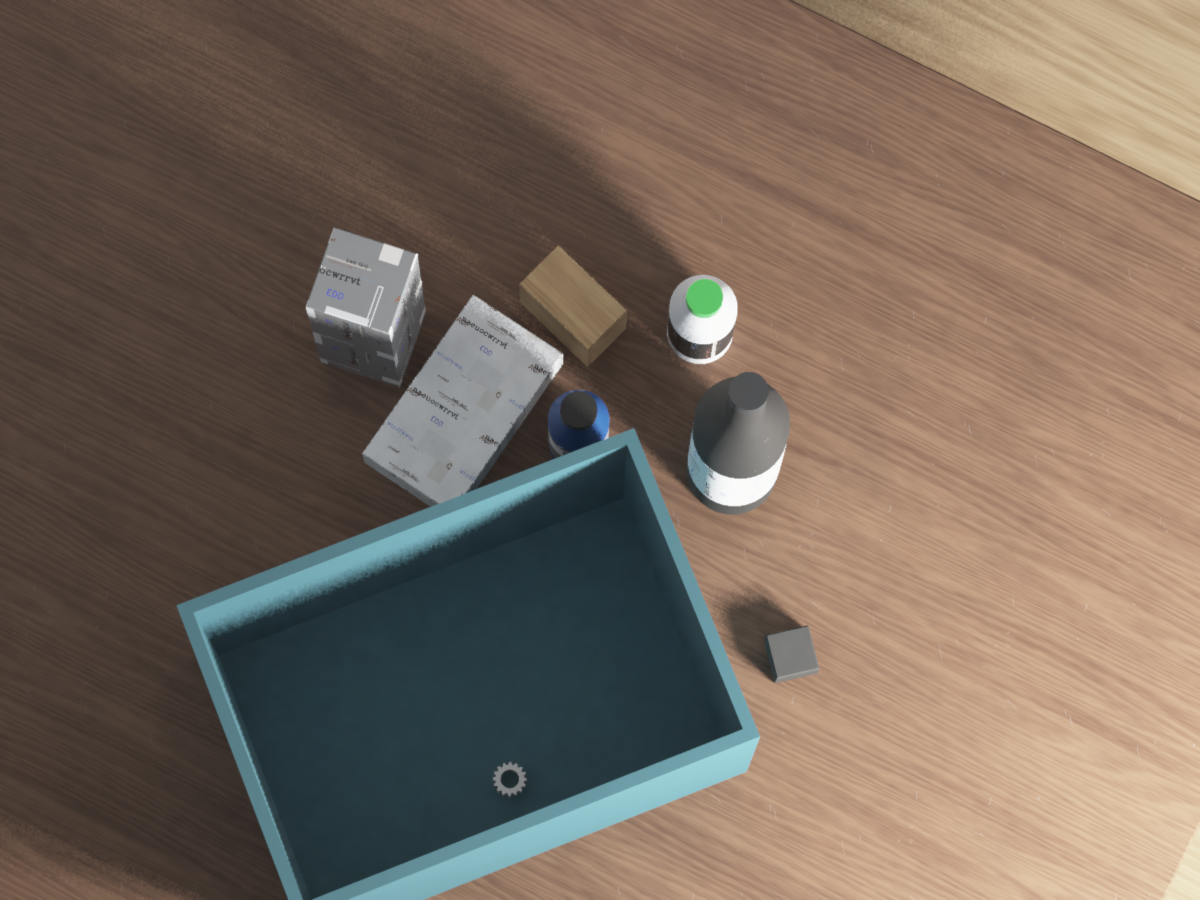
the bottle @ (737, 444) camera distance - 3.0m.
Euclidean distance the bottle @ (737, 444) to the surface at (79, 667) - 0.6m.
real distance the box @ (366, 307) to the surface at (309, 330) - 0.2m.
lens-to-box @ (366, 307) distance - 3.0m.
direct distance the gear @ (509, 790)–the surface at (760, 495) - 0.3m.
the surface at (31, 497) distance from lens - 3.2m.
